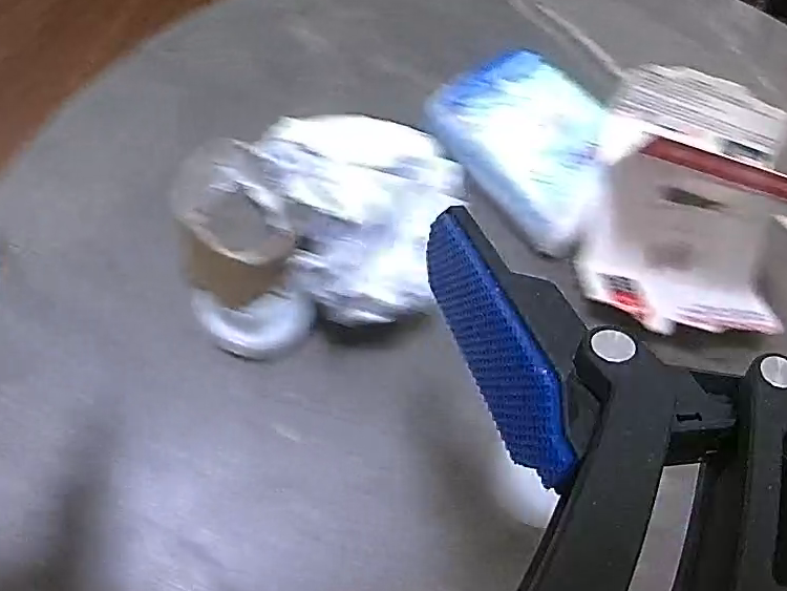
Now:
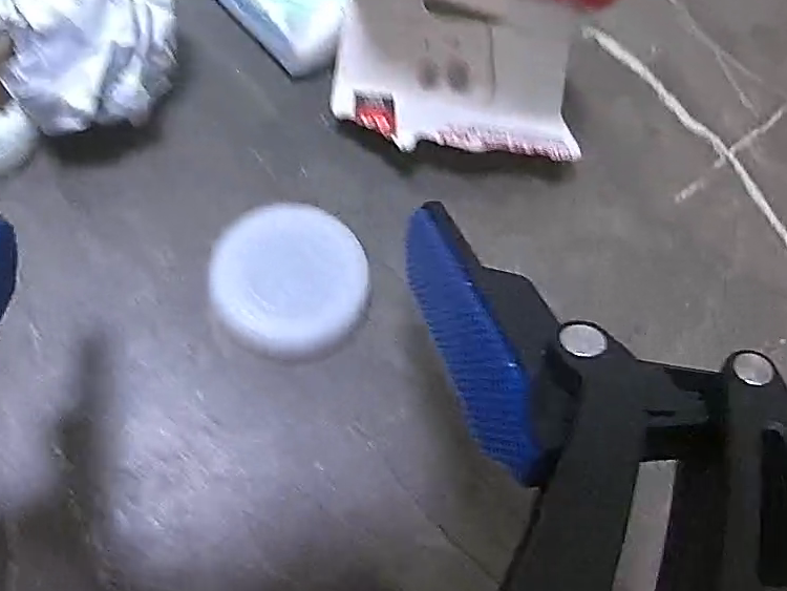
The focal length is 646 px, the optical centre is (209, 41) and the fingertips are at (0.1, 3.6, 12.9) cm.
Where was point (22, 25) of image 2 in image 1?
[329, 215]
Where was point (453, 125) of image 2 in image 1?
[685, 306]
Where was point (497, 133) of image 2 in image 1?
[718, 311]
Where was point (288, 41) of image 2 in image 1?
[546, 225]
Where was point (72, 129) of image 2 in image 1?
[374, 321]
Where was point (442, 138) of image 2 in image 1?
[684, 320]
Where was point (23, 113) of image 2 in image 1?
[309, 300]
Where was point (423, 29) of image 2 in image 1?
[659, 216]
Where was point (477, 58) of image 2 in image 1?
[699, 241]
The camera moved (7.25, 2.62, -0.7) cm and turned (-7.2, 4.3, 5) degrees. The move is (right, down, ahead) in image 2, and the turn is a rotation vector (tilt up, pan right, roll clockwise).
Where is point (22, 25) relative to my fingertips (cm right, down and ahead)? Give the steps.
Same point in image 1: (329, 215)
Lens distortion: small
Without the rotation = (329, 215) rotated by (7.2, -4.3, -5) degrees = (288, 120)
Parallax in x = 288 - 22 = 266 px
Pixels from centre = 288 - 209 = 79 px
Depth = (focal length * move right - pixels from centre * move ahead) / parallax = (646 * 7.25 - 79 * (-0.7)) / 266 = (4683.5 - (-55.3)) / 266 = 4738.8 / 266 = 17.8 cm
Right of the camera ≈ -5.3 cm
Down from the camera ≈ -0.4 cm
Offset = (right, down, depth) - fingertips = (-5.3, -0.4, 17.8) - (0.1, 3.6, 12.9) = (-5.4, -4.0, 4.9) cm
Would the fingertips close on that exact spot? no
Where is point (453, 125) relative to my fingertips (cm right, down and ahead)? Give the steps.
Same point in image 1: (685, 306)
Lens distortion: too large to triangulate
Estimated depth ≈ 17.6 cm
Right of the camera ≈ 7.1 cm
Down from the camera ≈ 2.4 cm
Offset = (right, down, depth) - fingertips = (7.1, 2.4, 17.6) - (0.1, 3.6, 12.9) = (7.0, -1.2, 4.7) cm
Would the fingertips close on that exact spot? no
